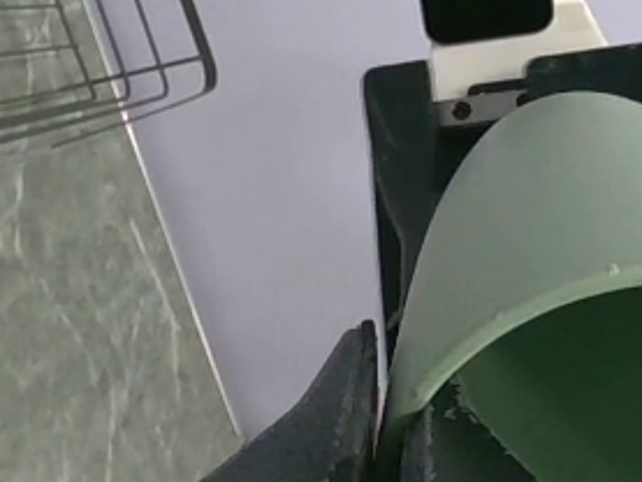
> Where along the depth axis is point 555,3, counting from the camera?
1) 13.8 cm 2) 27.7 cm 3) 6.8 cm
2) 27.7 cm
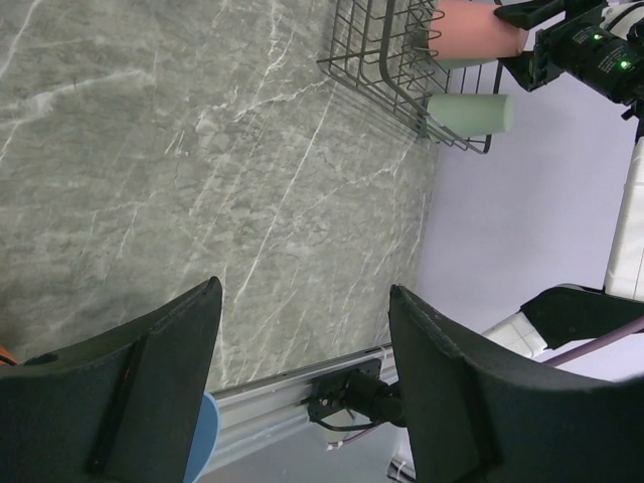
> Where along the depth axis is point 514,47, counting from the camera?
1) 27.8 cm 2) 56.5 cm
2) 56.5 cm
